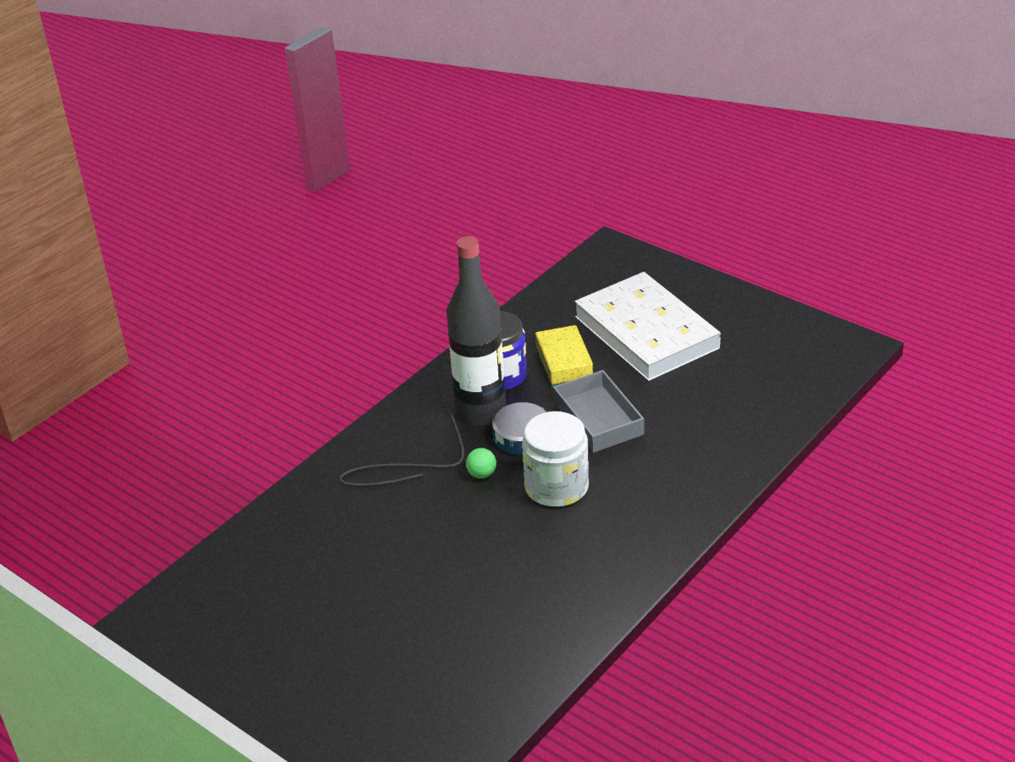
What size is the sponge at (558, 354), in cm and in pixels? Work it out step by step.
True size ≈ 7.1 cm
Edge pixels: (542, 361), (583, 345)
Size in pixels = √((583 − 542)² + (361 − 345)²) = 44 px
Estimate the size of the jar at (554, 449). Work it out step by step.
True size ≈ 12.9 cm
Edge pixels: (554, 411), (556, 505)
Size in pixels = √((556 − 554)² + (505 − 411)²) = 94 px
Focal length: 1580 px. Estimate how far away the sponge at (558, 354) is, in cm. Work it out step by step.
Depth = focal length × true size ÷ size in pixels = 1580 × 7.1 ÷ 44 = 255.0 cm
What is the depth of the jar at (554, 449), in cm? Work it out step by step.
Depth = focal length × true size ÷ size in pixels = 1580 × 12.9 ÷ 94 = 216.8 cm
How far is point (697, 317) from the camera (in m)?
2.460
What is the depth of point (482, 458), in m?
2.219
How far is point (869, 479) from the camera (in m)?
3.539
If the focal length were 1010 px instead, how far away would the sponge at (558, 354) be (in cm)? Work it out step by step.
Depth = focal length × true size ÷ size in pixels = 1010 × 7.1 ÷ 44 = 163.0 cm
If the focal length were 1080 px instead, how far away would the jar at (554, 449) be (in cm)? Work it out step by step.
Depth = focal length × true size ÷ size in pixels = 1080 × 12.9 ÷ 94 = 148.2 cm
